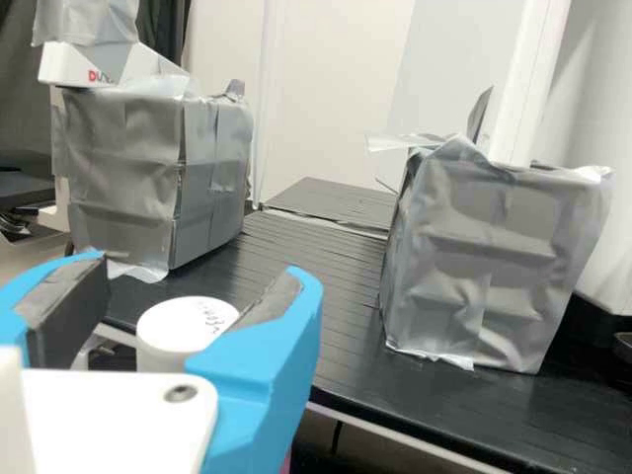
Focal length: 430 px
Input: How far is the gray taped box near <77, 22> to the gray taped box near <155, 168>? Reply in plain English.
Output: Close to 9.6 cm.
